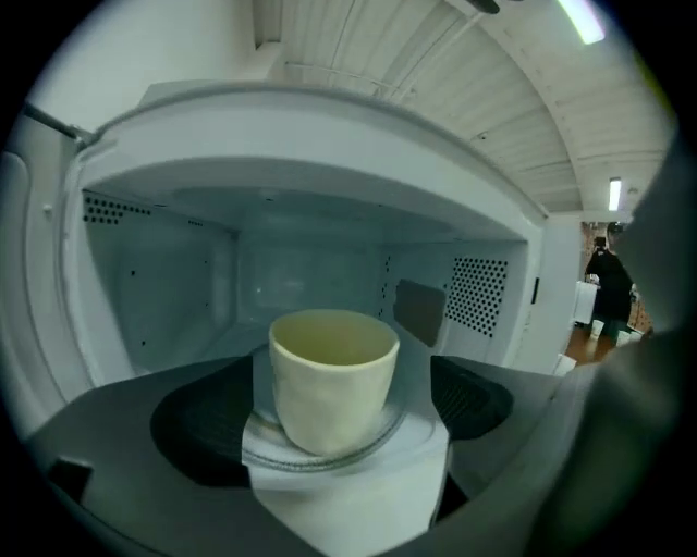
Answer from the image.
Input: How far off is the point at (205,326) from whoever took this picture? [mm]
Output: ~188 millimetres
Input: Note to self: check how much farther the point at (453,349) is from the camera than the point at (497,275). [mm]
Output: ~34 millimetres
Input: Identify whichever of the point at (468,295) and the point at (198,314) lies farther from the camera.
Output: the point at (198,314)
